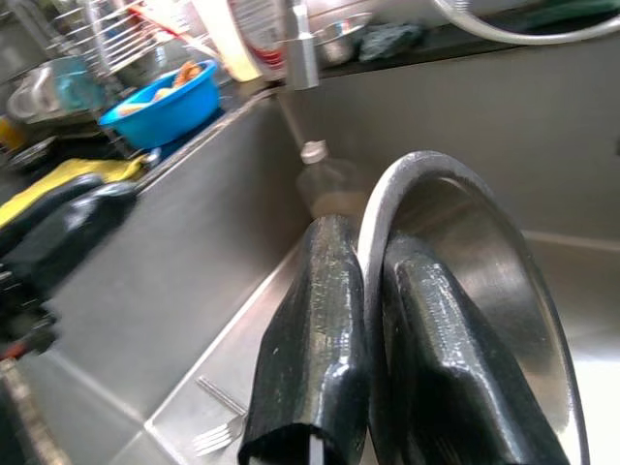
**Question:** Estimate the distance between the camera and the point at column 377, row 58. [mm] Tell me briefly.
**Answer:** Close to 419mm.

**Question:** depth of the point at column 118, row 373
[mm] Answer in a sentence.
**Answer:** The camera is 429mm from the point at column 118, row 373.

**Question:** Which lies at a shorter distance from the camera: the steel bowl at column 484, row 291 or the fork at column 219, row 437? Answer in a sentence.
**Answer:** The steel bowl is closest.

**Question:** which is deeper the point at column 117, row 69 or the point at column 459, row 69
Answer in a sentence.
**Answer:** The point at column 117, row 69, it's more distant.

**Question:** Compare the depth of the point at column 213, row 272 and the point at column 111, row 301. Which is farther? Answer in a sentence.
**Answer:** That would be the point at column 213, row 272.

**Question:** What's the distance from my viewpoint to the point at column 214, row 393? [mm] Answer in a sentence.
**Answer:** That's 468mm.

**Question:** how far is it the fork at column 219, row 437 to the point at column 459, row 69
[mm] Answer in a sentence.
**Answer:** I'd say 451mm.

